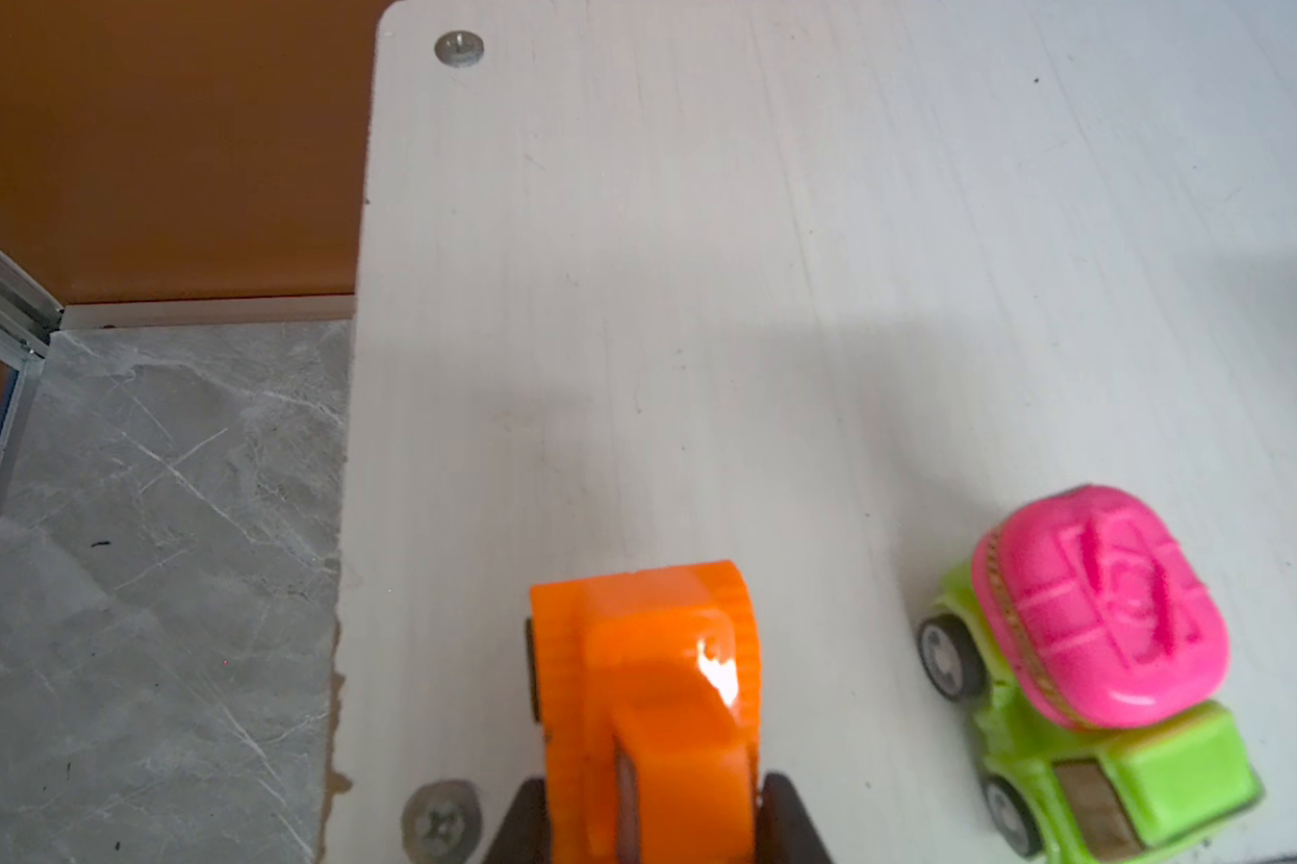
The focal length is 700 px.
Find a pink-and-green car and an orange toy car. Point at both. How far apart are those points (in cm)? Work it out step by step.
Pink-and-green car: at (1097, 670), depth ≈ 9.0 cm
Orange toy car: at (655, 745), depth ≈ 7.3 cm
Offset across the image ≈ 5.7 cm
Depth offset = 9.0 - 7.3 = 1.7 cm
Straight-line distance = √(offset across the image² + depth offset²) = √(5.7² + 1.7²) = 5.9 cm
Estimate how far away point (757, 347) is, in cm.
14.5
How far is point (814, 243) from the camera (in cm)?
15.7
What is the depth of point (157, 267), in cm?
52.1
